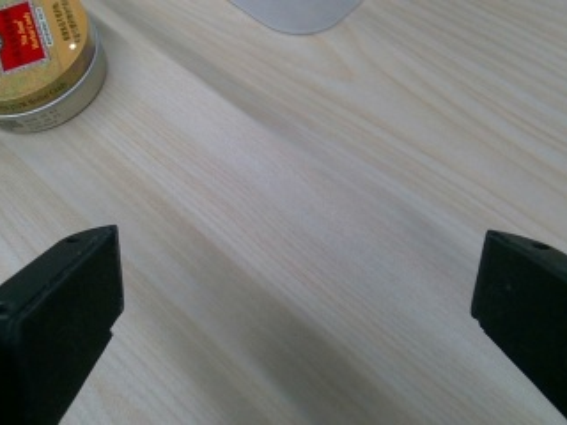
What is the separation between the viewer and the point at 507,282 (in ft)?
0.28

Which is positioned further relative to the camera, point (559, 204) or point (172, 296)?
point (559, 204)

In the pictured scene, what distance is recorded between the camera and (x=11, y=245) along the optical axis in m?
0.15

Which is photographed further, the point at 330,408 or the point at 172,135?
the point at 172,135

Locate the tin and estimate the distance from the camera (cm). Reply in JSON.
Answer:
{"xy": [16, 62], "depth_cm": 15.4}

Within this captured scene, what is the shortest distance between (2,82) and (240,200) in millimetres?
110

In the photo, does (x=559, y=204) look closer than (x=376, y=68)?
Yes

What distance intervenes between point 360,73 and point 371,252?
8.9 cm

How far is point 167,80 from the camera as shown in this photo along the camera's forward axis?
181 millimetres

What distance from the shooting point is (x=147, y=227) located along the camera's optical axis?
0.16 m

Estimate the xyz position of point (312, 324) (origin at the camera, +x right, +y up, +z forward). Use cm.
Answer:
(1.1, -4.3, 14.6)

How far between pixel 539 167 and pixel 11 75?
229 millimetres

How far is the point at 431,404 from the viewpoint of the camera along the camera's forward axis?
14.0 centimetres

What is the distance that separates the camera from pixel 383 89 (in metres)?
0.19

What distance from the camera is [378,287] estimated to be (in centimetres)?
15.3

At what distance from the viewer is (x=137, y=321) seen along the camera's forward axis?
143 mm

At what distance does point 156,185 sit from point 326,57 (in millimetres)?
103

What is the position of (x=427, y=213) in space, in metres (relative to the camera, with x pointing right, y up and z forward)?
(0.060, 0.000, 0.165)
